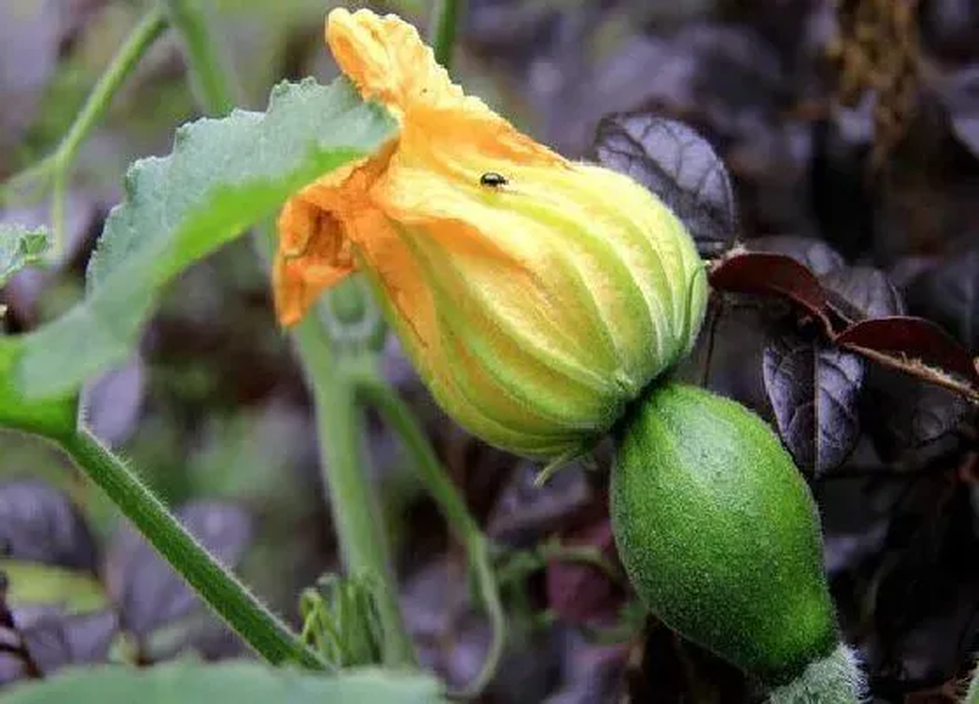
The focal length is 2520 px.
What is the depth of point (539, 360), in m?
0.39
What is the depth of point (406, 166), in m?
0.38
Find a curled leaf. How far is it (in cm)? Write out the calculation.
Pixel: (673, 173)
Endpoints: (609, 116), (736, 233)
Apparent span = sqrt((736 - 609)^2 + (233 - 116)^2) = 173 px
Real span ≈ 2.9 cm
Distance from the camera = focal length * real span / apparent span = 2520 * 2.9 / 173 = 42.2 cm
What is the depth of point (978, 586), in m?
0.43
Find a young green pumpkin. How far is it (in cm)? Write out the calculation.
Pixel: (722, 533)
Endpoints: (649, 390), (845, 697)
Apparent span = sqrt((845 - 649)^2 + (697 - 390)^2) = 364 px
Real span ≈ 5.5 cm
Distance from the camera = focal length * real span / apparent span = 2520 * 5.5 / 364 = 38.1 cm
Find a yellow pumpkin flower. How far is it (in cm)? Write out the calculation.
Pixel: (492, 257)
Endpoints: (327, 41), (642, 386)
Apparent span = sqrt((642 - 327)^2 + (386 - 41)^2) = 467 px
Real span ≈ 7.2 cm
Distance from the camera = focal length * real span / apparent span = 2520 * 7.2 / 467 = 38.9 cm
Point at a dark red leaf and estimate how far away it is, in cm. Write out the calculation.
Pixel: (773, 280)
Endpoints: (719, 264), (826, 297)
Apparent span = sqrt((826 - 719)^2 + (297 - 264)^2) = 112 px
Real span ≈ 1.8 cm
Distance from the camera = focal length * real span / apparent span = 2520 * 1.8 / 112 = 40.5 cm
